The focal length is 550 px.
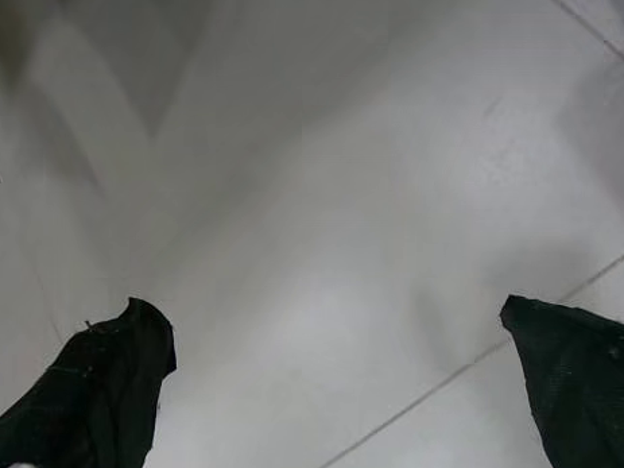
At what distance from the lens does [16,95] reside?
0.82 metres

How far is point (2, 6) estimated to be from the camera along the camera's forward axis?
2.802 ft

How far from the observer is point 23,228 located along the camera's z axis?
0.79m

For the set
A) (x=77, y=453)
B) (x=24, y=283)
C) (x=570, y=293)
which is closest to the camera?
(x=77, y=453)

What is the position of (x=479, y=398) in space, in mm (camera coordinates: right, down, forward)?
(136, 135, 449)

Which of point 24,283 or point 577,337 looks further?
point 24,283

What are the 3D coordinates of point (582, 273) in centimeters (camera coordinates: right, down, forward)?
(20.9, 3.0, 42.8)

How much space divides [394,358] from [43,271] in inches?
20.55

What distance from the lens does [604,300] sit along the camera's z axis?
421mm

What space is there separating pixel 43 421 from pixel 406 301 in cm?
44.0

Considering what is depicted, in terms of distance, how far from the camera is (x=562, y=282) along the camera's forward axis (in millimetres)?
434

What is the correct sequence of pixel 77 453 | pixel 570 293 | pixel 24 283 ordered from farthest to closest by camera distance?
pixel 24 283, pixel 570 293, pixel 77 453

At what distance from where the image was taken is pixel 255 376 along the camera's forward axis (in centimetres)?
55.0

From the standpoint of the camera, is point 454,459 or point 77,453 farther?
point 454,459

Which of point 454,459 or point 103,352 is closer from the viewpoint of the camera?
point 103,352

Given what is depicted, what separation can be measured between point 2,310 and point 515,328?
0.86 m

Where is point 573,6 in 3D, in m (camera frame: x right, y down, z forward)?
(0.207, -0.180, 0.446)

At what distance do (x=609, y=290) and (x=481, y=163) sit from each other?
0.14 metres

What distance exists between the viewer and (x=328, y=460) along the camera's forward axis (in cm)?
50.7

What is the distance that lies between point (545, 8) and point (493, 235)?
18.8 centimetres

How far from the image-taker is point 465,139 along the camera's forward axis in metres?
0.48

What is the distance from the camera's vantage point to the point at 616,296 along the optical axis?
41.7cm
